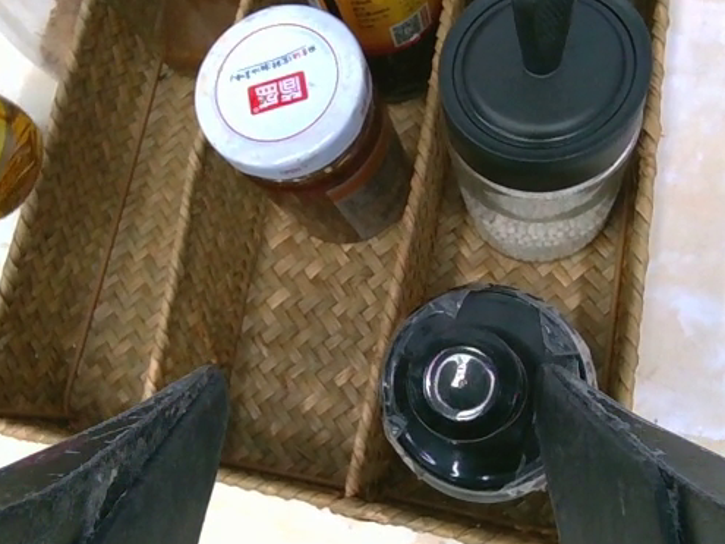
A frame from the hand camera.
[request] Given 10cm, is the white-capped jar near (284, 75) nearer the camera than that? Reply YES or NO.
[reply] NO
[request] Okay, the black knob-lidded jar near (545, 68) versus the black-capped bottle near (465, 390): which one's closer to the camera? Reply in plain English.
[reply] Of the black knob-lidded jar near (545, 68) and the black-capped bottle near (465, 390), the one in front from the camera's view is the black-capped bottle.
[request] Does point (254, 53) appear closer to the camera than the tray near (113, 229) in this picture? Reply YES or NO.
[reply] YES
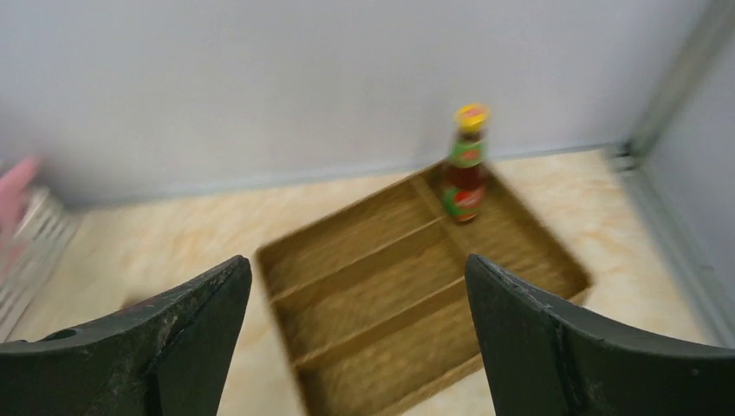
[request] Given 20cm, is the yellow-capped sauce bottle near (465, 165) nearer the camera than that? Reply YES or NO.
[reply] NO
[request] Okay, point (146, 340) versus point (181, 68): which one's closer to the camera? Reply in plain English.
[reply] Of point (146, 340) and point (181, 68), the one in front from the camera's view is point (146, 340).
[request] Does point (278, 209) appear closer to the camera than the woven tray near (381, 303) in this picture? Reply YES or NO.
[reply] NO
